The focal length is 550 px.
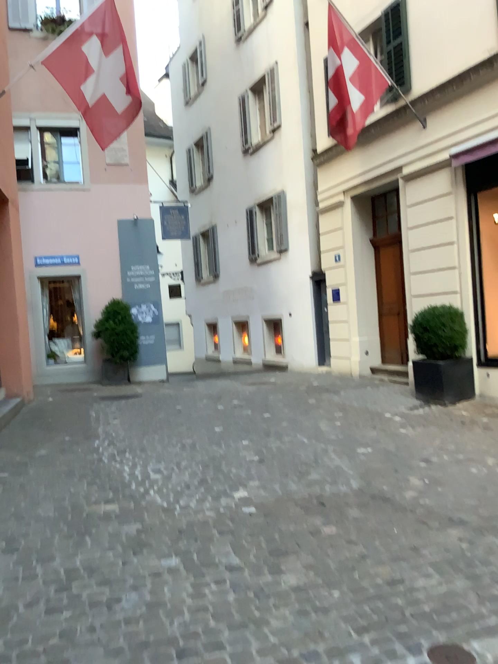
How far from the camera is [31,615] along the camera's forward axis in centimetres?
245

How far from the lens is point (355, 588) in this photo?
272 cm

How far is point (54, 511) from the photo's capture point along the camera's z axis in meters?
3.79

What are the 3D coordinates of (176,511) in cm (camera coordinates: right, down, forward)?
(-49, 128, 380)

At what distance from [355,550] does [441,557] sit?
18.4 inches

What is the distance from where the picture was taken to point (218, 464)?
197 inches

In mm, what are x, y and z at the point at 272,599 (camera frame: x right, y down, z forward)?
(115, 1291, 2602)

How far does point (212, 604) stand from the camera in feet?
8.33

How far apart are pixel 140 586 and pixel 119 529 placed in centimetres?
80

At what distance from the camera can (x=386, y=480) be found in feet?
14.8

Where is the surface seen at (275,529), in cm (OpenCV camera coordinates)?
(17, 129, 349)

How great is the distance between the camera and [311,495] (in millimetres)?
4145

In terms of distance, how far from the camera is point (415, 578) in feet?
9.32

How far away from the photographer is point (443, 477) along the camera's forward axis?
4.55m
